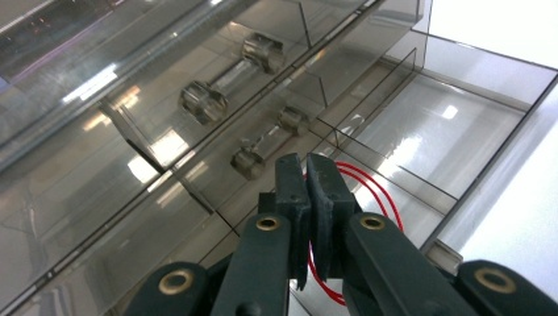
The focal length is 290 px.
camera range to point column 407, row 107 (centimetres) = 17
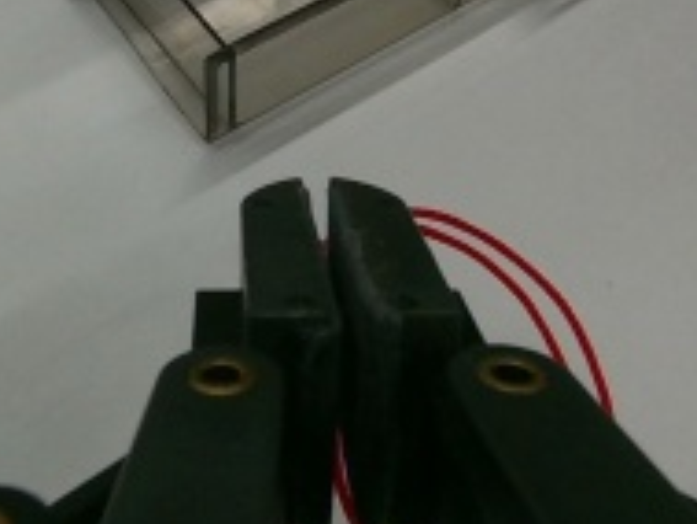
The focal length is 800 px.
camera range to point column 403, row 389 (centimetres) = 8
